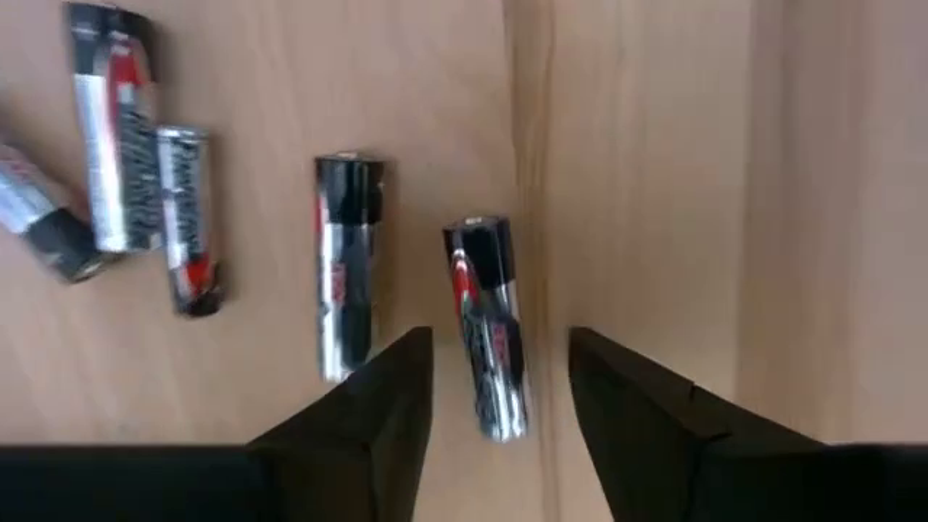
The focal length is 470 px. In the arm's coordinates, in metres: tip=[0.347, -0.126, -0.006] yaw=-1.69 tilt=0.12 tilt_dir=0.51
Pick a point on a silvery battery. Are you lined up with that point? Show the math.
Silvery battery: at (110, 34)
Where the gripper would land: (511, 347)
Offset right in the picture ≈ -0.079 m
Offset up in the picture ≈ 0.067 m
Picture right, in the arm's axes = (cos(yaw), sin(yaw)) = (cos(-1.69), sin(-1.69)) = (-0.119, -0.993)
Picture up, in the arm's axes = (-sin(yaw), cos(yaw)) = (0.993, -0.119)
Move = offset right × picture right + offset up × picture up = -0.079 × (-0.119, -0.993) + 0.067 × (0.993, -0.119) = (0.076, 0.070) m
Target = tip + move = (0.347, -0.126) + (0.076, 0.070) = (0.423, -0.056) m
Length of the move = √(0.076² + 0.070²) = 0.103 m
Lined up (within 0.02 m)? 0.103 ≥ 0.02, so no
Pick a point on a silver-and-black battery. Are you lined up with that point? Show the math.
Silver-and-black battery: at (350, 173)
Where the gripper would land: (511, 347)
Offset right in the picture ≈ -0.032 m
Offset up in the picture ≈ 0.040 m
Picture right, in the arm's axes = (cos(yaw), sin(yaw)) = (cos(-1.69), sin(-1.69)) = (-0.119, -0.993)
Picture up, in the arm's axes = (-sin(yaw), cos(yaw)) = (0.993, -0.119)
Move = offset right × picture right + offset up × picture up = -0.032 × (-0.119, -0.993) + 0.040 × (0.993, -0.119) = (0.044, 0.027) m
Target = tip + move = (0.347, -0.126) + (0.044, 0.027) = (0.391, -0.099) m
Length of the move = √(0.044² + 0.027²) = 0.052 m
Lined up (within 0.02 m)? 0.052 ≥ 0.02, so no
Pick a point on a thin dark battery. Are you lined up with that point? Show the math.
Thin dark battery: at (36, 216)
Where the gripper would land: (511, 347)
Offset right in the picture ≈ -0.104 m
Offset up in the picture ≈ 0.031 m
Picture right, in the arm's axes = (cos(yaw), sin(yaw)) = (cos(-1.69), sin(-1.69)) = (-0.119, -0.993)
Picture up, in the arm's axes = (-sin(yaw), cos(yaw)) = (0.993, -0.119)
Move = offset right × picture right + offset up × picture up = -0.104 × (-0.119, -0.993) + 0.031 × (0.993, -0.119) = (0.043, 0.100) m
Target = tip + move = (0.347, -0.126) + (0.043, 0.100) = (0.390, -0.026) m
Length of the move = √(0.043² + 0.100²) = 0.109 m
Lined up (within 0.02 m)? 0.109 ≥ 0.02, so no
